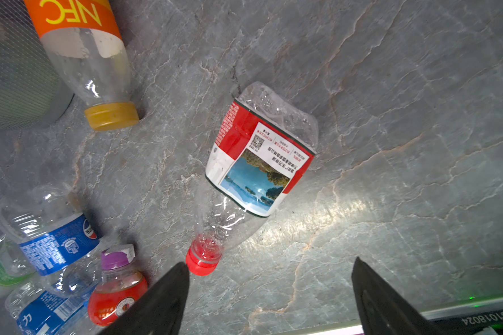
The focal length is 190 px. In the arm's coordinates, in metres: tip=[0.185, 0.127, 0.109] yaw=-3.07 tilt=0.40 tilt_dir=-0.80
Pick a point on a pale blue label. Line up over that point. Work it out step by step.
Pale blue label: pixel (51, 251)
Where the gripper would land: (294, 201)
Offset right in the picture: about -0.260 m
Offset up in the picture: about -0.060 m
Picture right, in the arm's axes = (cos(yaw), sin(yaw)) = (cos(-3.07), sin(-3.07)) = (-0.997, -0.072)
Picture up, in the arm's axes = (-sin(yaw), cos(yaw)) = (0.072, -0.997)
Move = offset right * picture right + offset up * picture up = -0.260 * (-0.997, -0.072) + (-0.060) * (0.072, -0.997) = (0.255, 0.079) m
New position = tip + move = (0.185, 0.127) + (0.255, 0.079) = (0.440, 0.206) m
Length of the move = sqrt(0.255^2 + 0.079^2) = 0.267 m
Lined up already (within 0.02 m)? 0.267 >= 0.02, so no
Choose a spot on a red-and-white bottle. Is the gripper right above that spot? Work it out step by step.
Red-and-white bottle: pixel (121, 288)
Where the gripper would land: (294, 201)
Offset right in the picture: about -0.193 m
Offset up in the picture: about -0.103 m
Picture right, in the arm's axes = (cos(yaw), sin(yaw)) = (cos(-3.07), sin(-3.07)) = (-0.997, -0.072)
Picture up, in the arm's axes = (-sin(yaw), cos(yaw)) = (0.072, -0.997)
Move = offset right * picture right + offset up * picture up = -0.193 * (-0.997, -0.072) + (-0.103) * (0.072, -0.997) = (0.185, 0.117) m
New position = tip + move = (0.185, 0.127) + (0.185, 0.117) = (0.370, 0.244) m
Length of the move = sqrt(0.185^2 + 0.117^2) = 0.219 m
Lined up (within 0.02 m)? 0.219 >= 0.02, so no
